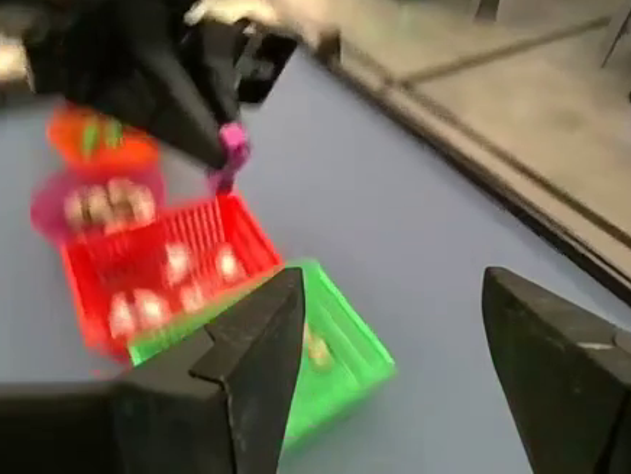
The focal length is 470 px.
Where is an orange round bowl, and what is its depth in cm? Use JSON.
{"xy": [133, 154], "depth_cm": 55.0}
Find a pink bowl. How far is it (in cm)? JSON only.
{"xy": [47, 208], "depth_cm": 44.0}
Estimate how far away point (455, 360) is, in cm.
39.9
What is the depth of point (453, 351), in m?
0.405
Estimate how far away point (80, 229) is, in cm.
45.4
